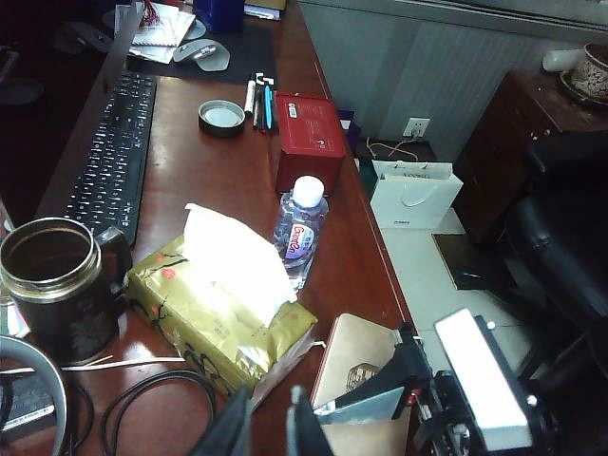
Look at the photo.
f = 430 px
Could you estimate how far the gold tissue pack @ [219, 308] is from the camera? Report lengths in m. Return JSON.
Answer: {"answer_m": 0.450}
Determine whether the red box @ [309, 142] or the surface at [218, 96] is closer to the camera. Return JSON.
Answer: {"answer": "red box @ [309, 142]"}
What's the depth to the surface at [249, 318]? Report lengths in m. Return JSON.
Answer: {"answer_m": 0.449}
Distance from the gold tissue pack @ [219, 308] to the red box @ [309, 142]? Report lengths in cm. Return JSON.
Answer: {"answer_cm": 31.9}
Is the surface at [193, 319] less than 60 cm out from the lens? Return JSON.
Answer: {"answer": true}
